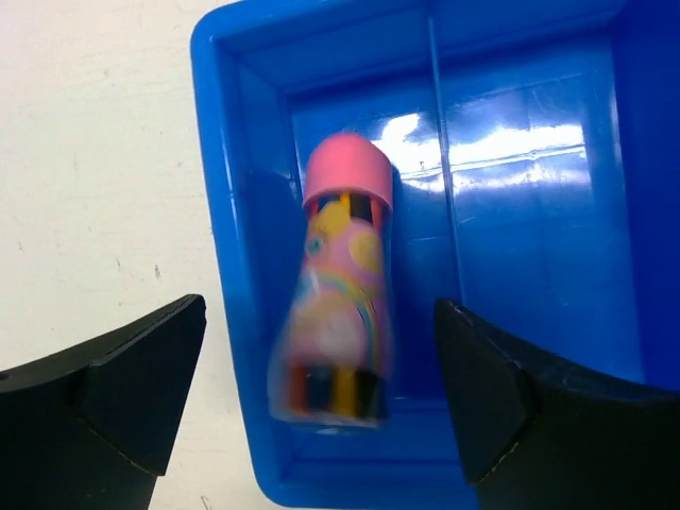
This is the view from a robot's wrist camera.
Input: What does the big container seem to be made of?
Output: It seems to be made of shiny, hard plastic.
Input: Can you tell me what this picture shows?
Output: A colourful patterned tube with a pink cap lies in a blue divided tray on a pale surface, with two dark gripper fingers reaching in from the bottom.
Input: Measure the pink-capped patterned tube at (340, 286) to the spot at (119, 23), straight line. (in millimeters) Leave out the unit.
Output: 236
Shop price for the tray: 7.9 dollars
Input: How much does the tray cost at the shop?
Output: 7.9 dollars
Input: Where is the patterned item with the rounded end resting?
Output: It is lying inside the blue tray.
